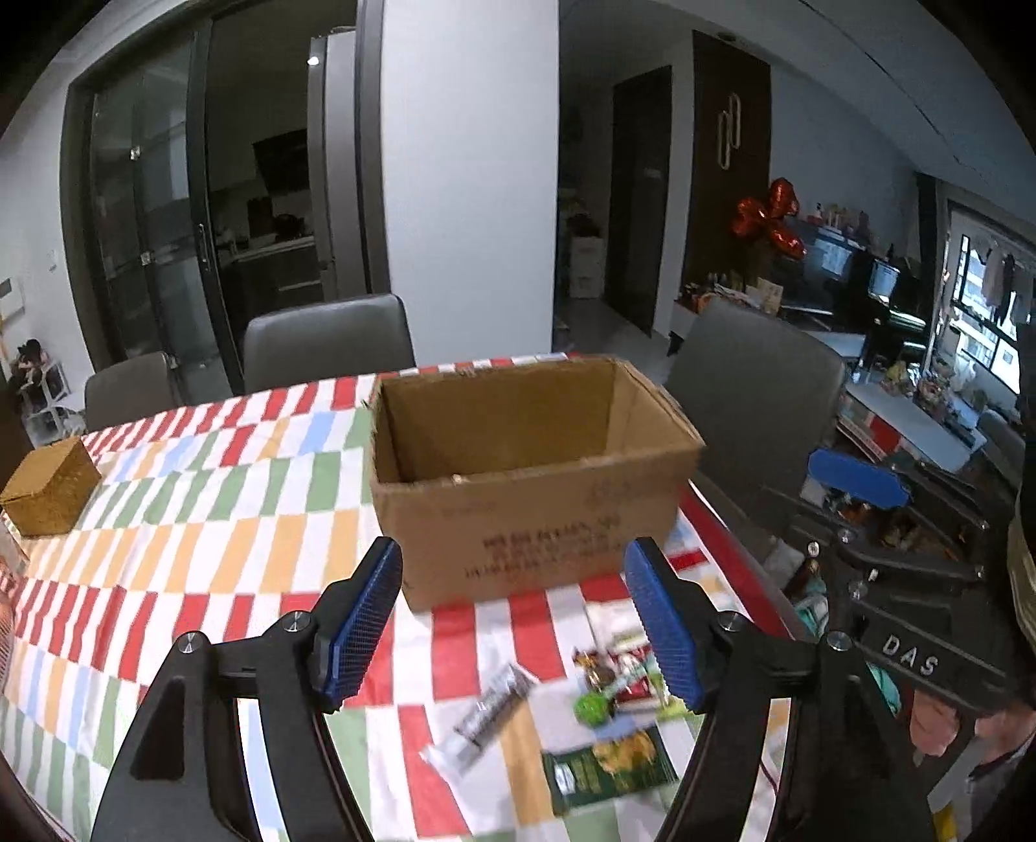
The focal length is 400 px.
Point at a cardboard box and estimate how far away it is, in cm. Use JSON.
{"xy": [509, 480], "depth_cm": 23.5}
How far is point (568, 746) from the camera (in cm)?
22.1
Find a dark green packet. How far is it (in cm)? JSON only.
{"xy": [595, 773], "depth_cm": 19.4}
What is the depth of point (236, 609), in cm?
29.1
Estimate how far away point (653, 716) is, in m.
0.234
